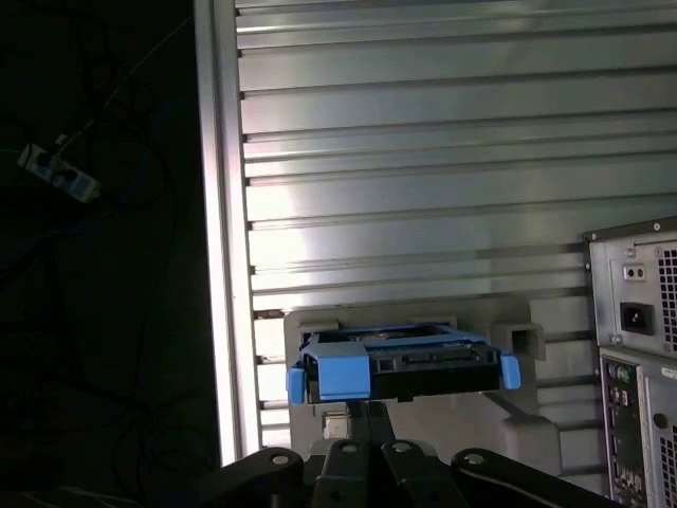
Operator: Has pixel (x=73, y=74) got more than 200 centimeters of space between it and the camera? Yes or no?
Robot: No
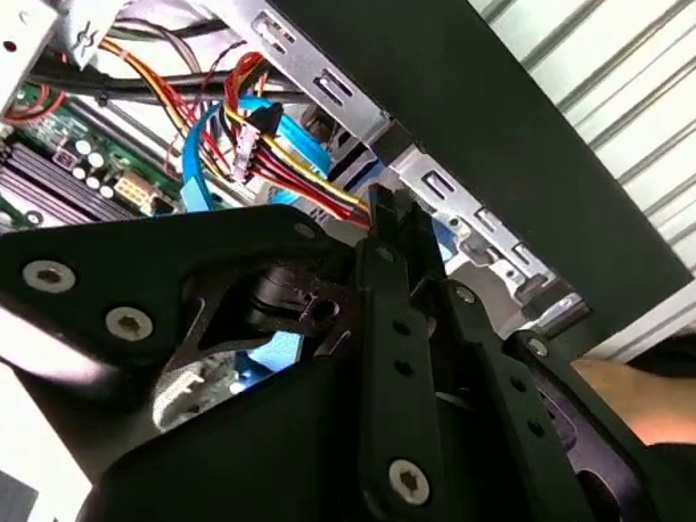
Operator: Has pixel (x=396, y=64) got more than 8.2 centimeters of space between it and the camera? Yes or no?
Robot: Yes
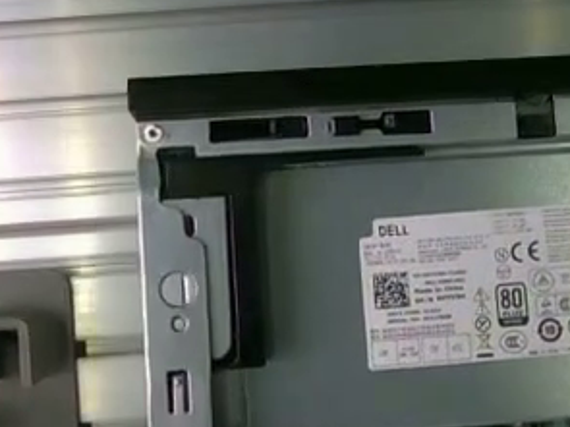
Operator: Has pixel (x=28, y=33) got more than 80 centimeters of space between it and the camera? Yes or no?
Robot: No
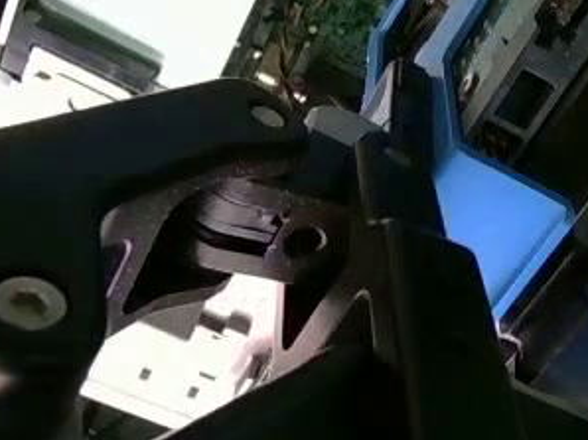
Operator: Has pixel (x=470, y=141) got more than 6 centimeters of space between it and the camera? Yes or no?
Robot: Yes
